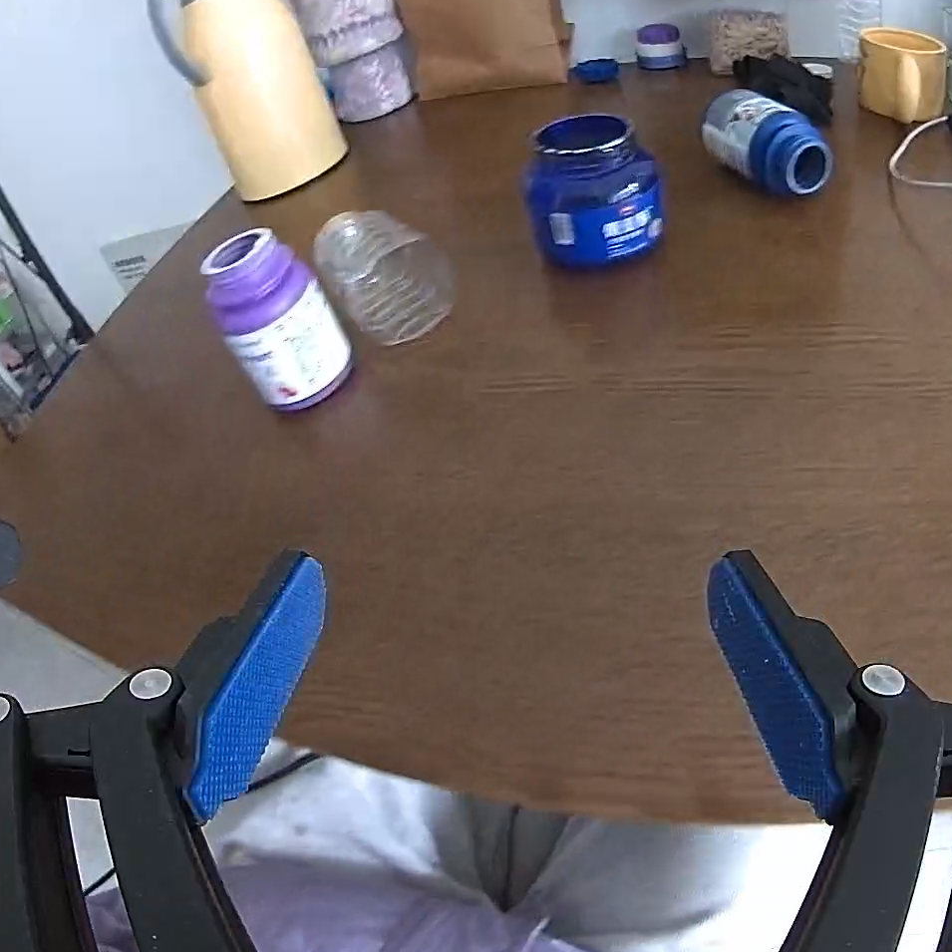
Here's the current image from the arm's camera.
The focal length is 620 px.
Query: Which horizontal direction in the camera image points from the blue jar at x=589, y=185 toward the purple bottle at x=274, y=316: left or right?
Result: left
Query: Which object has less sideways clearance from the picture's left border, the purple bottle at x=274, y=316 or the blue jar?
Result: the purple bottle
